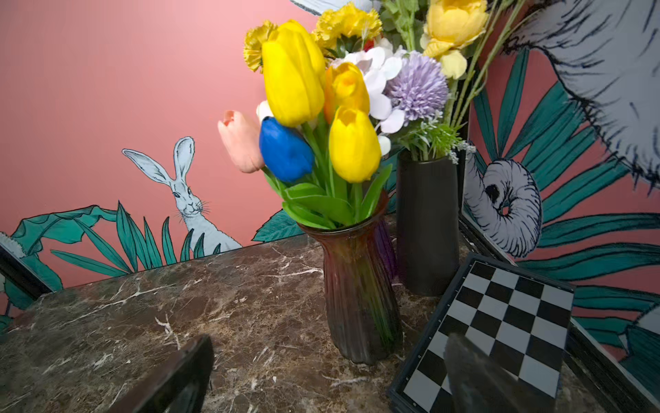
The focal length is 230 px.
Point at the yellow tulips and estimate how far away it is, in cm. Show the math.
Location: (293, 71)
Edges: (263, 74), (324, 72)
Span in pixels = √((324 - 263)² + (74 - 72)²) = 61 px
Physical span ≈ 4.0 cm
Depth = focal length × physical span / span in pixels = 230 × 4.0 / 61 = 15.1 cm
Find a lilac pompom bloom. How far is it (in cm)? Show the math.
Location: (416, 85)
Edges: (402, 62), (436, 117)
Span in pixels = √((436 - 402)² + (117 - 62)²) = 65 px
Physical span ≈ 5.5 cm
Depth = focal length × physical span / span in pixels = 230 × 5.5 / 65 = 19.5 cm
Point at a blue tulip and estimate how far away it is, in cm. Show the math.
Location: (286, 150)
Edges: (266, 164), (298, 135)
Span in pixels = √((298 - 266)² + (164 - 135)²) = 43 px
Physical span ≈ 3.2 cm
Depth = focal length × physical span / span in pixels = 230 × 3.2 / 43 = 17.1 cm
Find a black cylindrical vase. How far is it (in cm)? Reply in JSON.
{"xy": [427, 221], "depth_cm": 31.6}
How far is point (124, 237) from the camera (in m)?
0.631
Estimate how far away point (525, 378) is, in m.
0.235
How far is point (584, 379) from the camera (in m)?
0.253
